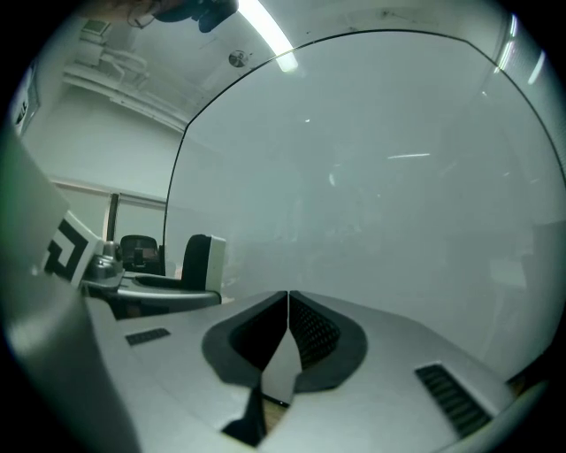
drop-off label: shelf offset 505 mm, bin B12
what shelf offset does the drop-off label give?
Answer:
505 mm
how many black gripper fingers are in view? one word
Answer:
Two
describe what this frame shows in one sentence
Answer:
A fisheye wrist view of a silver gripper with black fingers facing a large, glossy pale board in an indoor room, with a dark chair and other equipment at left.
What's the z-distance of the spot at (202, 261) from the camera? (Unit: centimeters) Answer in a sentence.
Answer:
It's 12.5 cm away.
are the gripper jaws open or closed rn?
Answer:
The gripper looks closed, with its fingertips touching.
